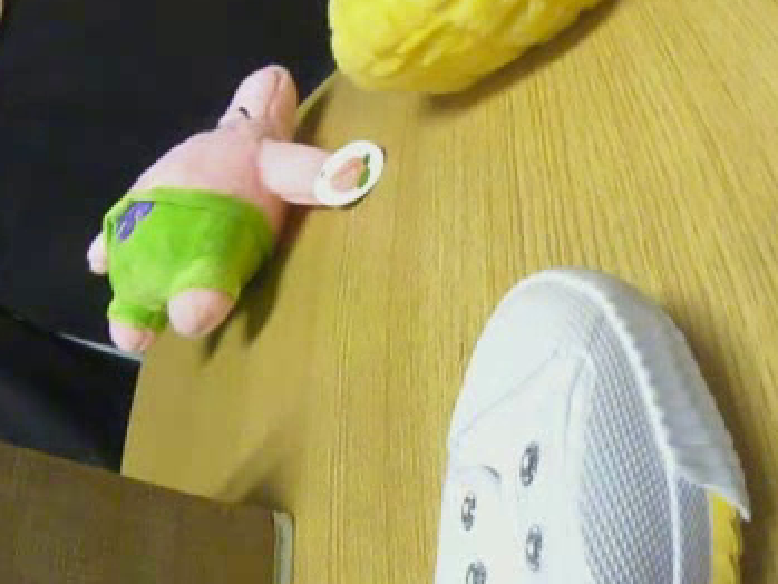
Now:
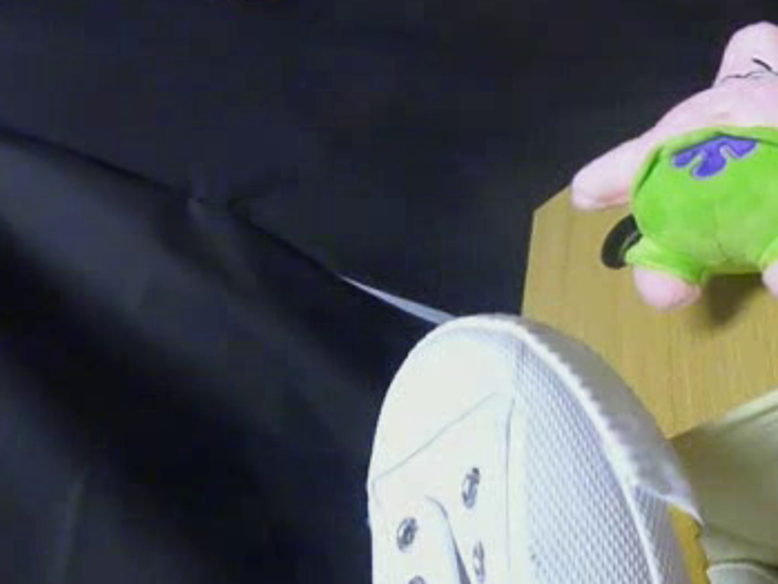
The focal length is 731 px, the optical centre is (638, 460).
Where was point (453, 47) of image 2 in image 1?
[89, 112]
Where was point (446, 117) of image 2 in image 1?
[97, 173]
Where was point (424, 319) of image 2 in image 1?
[120, 356]
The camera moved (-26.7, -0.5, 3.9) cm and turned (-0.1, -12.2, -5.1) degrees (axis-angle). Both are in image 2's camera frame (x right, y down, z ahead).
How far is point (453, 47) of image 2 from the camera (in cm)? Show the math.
Match in image 1: (89, 112)
Lens distortion: too large to triangulate
Depth by eye ≈ 67.0 cm
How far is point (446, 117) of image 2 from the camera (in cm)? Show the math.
Match in image 1: (97, 173)
Lens distortion: too large to triangulate
Depth by eye ≈ 77.2 cm
